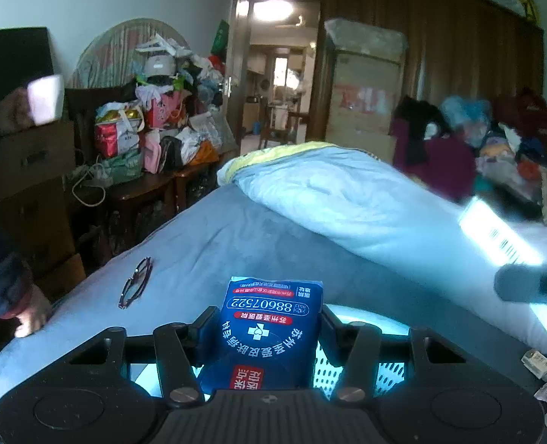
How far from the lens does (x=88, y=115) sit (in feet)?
4.097

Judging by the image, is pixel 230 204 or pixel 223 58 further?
pixel 223 58

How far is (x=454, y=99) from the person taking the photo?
1.545m

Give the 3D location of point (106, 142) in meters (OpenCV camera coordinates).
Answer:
(-0.855, -0.426, 1.243)

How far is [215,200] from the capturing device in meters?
0.967

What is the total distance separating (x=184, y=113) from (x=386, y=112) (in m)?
1.356

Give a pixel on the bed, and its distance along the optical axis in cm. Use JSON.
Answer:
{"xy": [224, 241], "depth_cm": 71.2}

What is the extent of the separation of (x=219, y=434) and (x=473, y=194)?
6.646ft

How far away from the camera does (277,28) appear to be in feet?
9.288

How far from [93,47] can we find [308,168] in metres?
1.436

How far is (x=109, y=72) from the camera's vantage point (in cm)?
133.9

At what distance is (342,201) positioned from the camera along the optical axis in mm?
823

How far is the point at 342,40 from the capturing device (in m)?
1.553

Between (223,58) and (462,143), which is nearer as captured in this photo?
(462,143)

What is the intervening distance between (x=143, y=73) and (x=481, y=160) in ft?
7.467

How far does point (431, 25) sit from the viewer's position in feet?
5.075

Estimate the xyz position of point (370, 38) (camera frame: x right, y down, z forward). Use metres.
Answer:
(0.628, -1.208, 1.491)

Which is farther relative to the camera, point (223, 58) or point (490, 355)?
point (223, 58)

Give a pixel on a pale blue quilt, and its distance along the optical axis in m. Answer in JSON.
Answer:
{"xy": [357, 196], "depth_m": 0.842}
